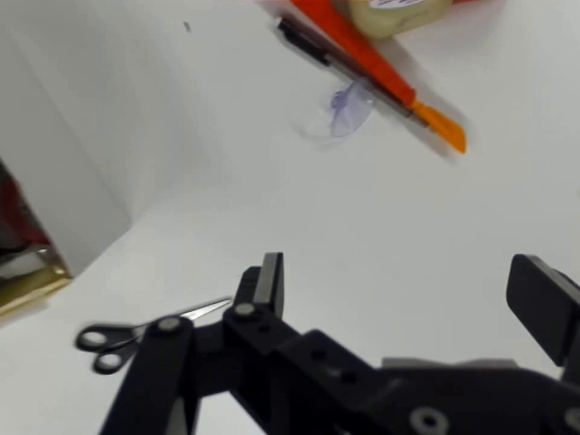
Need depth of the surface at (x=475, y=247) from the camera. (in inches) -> 14.2
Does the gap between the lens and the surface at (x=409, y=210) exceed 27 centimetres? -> Yes
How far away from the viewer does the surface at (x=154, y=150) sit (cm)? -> 33.3
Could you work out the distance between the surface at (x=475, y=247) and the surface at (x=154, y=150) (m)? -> 0.285
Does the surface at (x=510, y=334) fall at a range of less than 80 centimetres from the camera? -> Yes
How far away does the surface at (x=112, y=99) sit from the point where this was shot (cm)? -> 32.0
